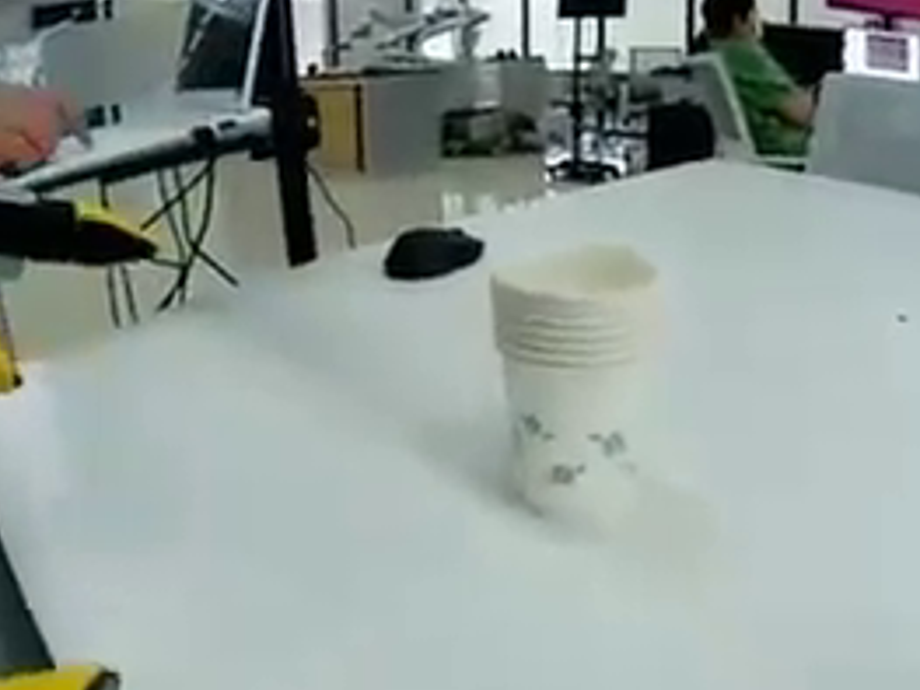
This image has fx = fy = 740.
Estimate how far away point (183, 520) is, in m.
0.33
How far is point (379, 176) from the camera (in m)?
4.87
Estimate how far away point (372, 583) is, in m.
0.29
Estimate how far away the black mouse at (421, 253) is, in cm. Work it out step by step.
True size ≈ 8.6 cm
Endpoints: (390, 253), (480, 253)
Size in the image = 480 - 390 = 90 px
Distance = focal length × true size / size in the image = 740 × 8.6 / 90 = 70.7 cm
